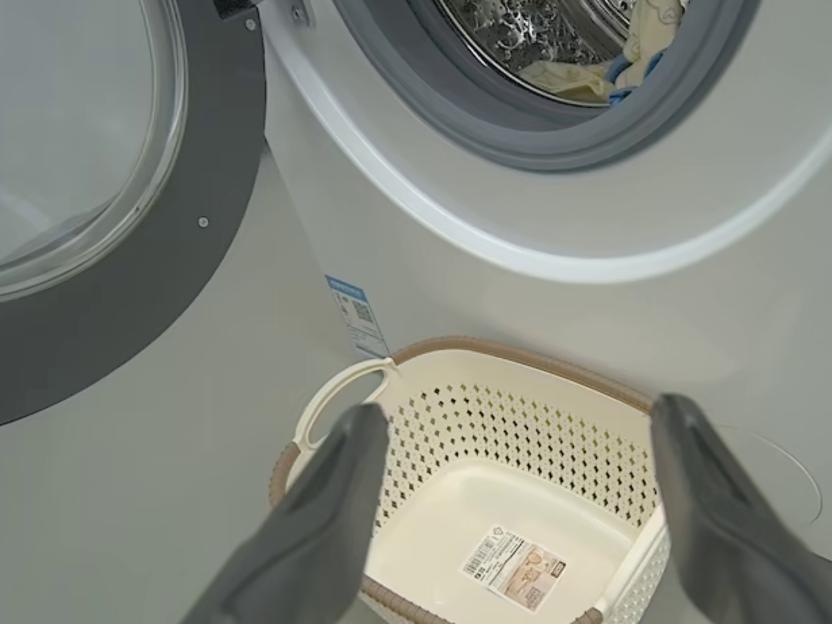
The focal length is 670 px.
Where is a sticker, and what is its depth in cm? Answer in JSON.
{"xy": [513, 566], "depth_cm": 55.3}
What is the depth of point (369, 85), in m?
0.508
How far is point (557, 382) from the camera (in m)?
0.545
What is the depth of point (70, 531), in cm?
67.4
